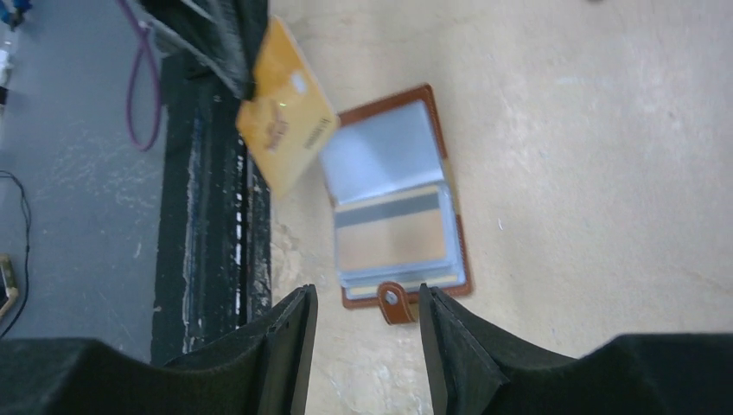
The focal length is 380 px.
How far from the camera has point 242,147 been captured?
38.4cm

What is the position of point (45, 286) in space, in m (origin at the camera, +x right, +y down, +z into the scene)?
(-0.421, 0.096, 0.476)

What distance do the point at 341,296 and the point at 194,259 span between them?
0.17 meters

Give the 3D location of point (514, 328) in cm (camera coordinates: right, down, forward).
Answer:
(9.5, 7.8, 25.0)

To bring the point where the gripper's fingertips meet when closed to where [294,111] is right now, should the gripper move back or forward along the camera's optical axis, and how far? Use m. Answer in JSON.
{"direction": "forward", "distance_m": 0.022}

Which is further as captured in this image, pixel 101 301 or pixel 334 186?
pixel 101 301

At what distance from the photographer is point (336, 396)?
29.5 cm

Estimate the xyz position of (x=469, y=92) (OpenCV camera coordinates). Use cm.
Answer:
(7.6, -9.3, 29.4)

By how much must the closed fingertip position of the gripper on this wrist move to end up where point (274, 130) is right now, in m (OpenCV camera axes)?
(-0.047, -0.076, 0.040)

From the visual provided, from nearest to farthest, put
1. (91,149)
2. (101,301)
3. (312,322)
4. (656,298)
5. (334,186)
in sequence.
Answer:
(312,322), (656,298), (334,186), (101,301), (91,149)

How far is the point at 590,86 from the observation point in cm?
25.8

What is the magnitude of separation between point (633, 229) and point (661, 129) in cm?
6.7

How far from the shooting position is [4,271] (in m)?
0.50

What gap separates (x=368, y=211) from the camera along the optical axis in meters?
0.29

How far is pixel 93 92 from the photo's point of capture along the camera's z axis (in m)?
0.52

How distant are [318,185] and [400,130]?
100 millimetres

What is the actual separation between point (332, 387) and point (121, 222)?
0.32m

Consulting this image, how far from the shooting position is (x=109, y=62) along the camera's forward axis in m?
0.51

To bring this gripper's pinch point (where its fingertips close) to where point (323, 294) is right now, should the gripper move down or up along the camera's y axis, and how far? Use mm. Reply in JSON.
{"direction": "down", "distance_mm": 34}

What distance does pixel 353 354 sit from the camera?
0.968 ft

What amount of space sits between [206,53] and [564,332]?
265mm

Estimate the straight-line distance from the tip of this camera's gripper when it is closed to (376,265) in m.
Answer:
0.14

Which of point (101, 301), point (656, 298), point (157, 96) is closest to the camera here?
point (656, 298)

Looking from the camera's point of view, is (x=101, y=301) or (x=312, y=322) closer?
(x=312, y=322)

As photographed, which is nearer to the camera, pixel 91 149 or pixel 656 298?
pixel 656 298

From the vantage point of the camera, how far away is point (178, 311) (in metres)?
0.37

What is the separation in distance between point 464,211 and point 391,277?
7.3cm
